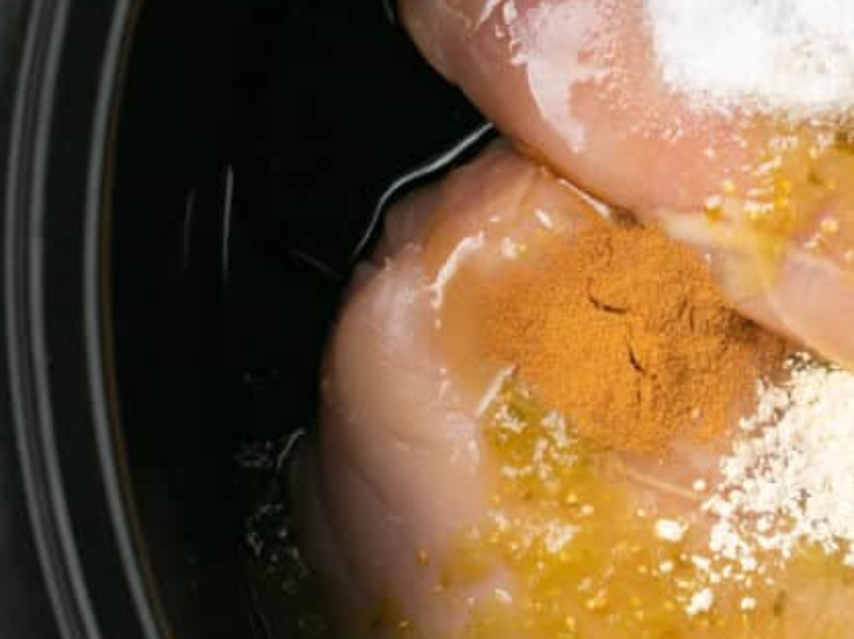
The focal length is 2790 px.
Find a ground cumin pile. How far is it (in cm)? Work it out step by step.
Location: (631, 338)
Edge pixels: (508, 283), (754, 394)
Apparent size = √((754 − 508)² + (394 − 283)²) = 270 px
Actual size ≈ 4.9 cm
Depth = focal length × actual size ÷ apparent size = 2790 × 4.9 ÷ 270 = 50.6 cm
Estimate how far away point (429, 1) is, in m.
0.519
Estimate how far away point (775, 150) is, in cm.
49.8
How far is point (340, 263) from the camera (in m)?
0.538
